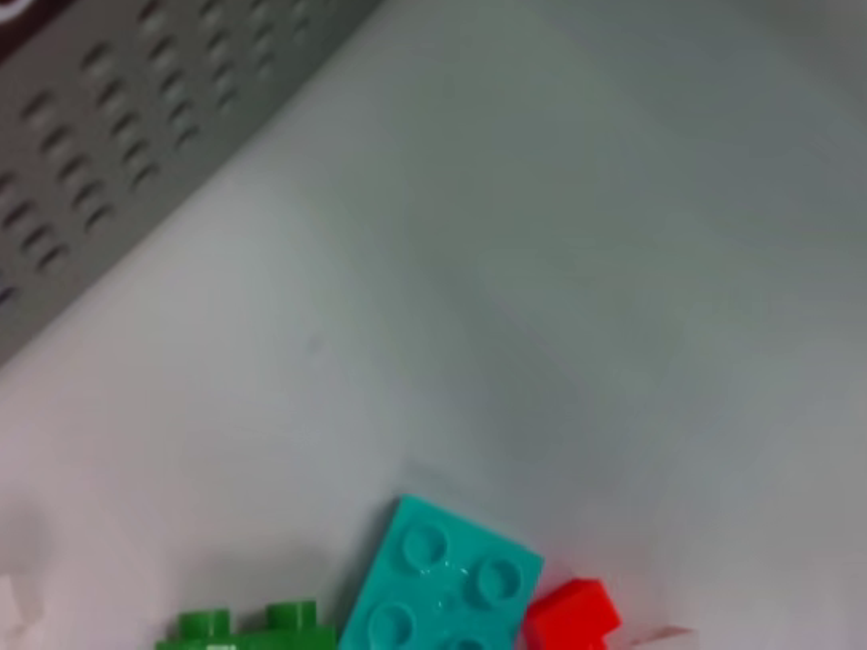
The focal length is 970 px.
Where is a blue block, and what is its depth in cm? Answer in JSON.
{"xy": [451, 585], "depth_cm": 18.6}
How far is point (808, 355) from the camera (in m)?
0.22
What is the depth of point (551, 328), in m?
0.21
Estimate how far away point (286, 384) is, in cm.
20.0
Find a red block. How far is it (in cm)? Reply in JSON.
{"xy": [570, 618], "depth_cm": 18.7}
